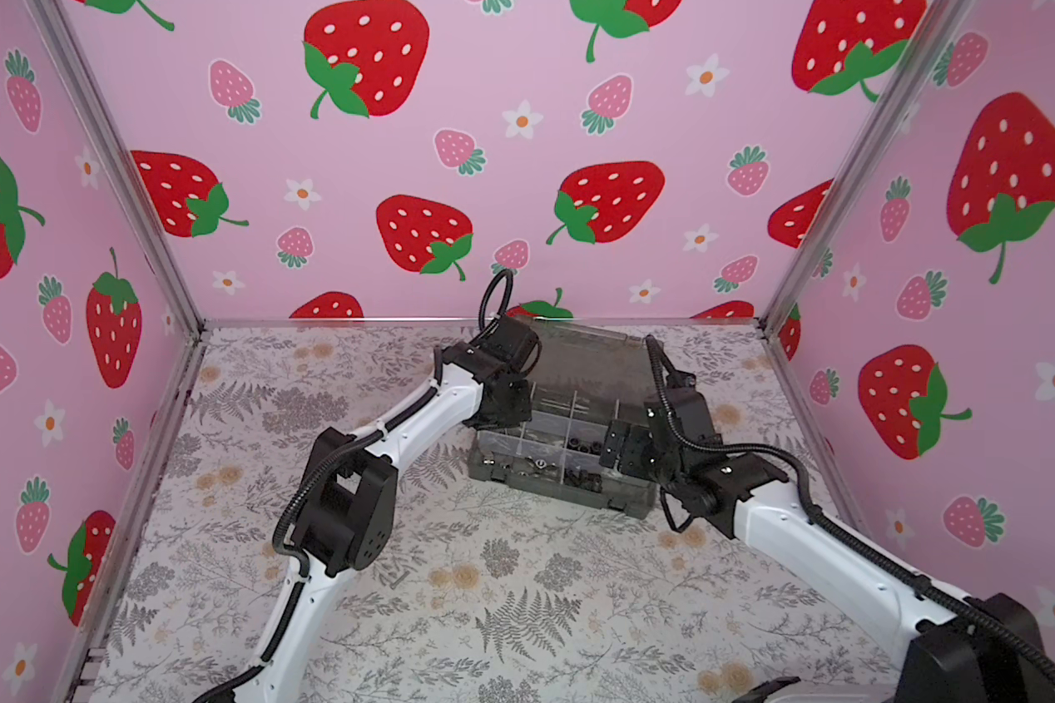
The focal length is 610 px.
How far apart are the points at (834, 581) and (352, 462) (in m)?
0.445
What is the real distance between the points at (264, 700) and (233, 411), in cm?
57.4
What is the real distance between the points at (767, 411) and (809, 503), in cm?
60.7
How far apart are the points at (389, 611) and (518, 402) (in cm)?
35.6
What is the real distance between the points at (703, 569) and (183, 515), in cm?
81.0
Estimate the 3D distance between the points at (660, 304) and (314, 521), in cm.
89.5
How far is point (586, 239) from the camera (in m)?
1.121
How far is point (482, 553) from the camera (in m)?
0.927
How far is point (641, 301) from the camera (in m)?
1.236
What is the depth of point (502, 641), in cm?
84.7
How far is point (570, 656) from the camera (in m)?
0.833
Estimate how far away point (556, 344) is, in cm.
120.7
